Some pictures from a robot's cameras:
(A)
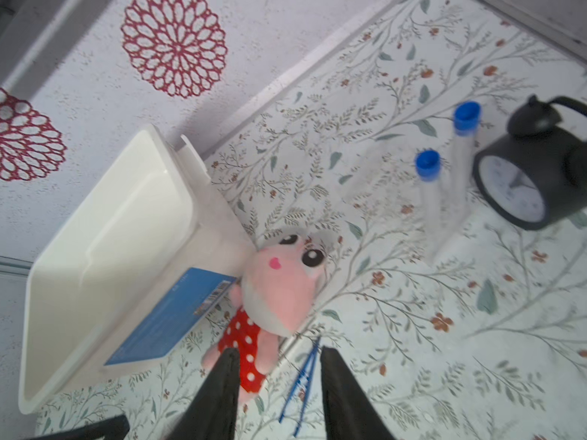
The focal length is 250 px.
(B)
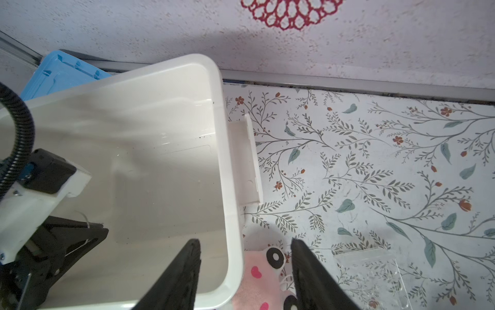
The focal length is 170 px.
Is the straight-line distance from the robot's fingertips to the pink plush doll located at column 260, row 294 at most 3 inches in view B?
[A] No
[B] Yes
A
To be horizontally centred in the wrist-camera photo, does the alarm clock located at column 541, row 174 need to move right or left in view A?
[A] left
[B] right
A
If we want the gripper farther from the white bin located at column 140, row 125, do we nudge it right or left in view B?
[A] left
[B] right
B
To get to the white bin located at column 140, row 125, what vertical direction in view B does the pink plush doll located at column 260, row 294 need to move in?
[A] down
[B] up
B
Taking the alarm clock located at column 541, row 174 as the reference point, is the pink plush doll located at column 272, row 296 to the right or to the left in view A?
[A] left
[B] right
A
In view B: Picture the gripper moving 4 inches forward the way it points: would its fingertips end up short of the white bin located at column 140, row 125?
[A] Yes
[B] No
A
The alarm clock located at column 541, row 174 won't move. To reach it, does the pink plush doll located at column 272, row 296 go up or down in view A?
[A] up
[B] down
A
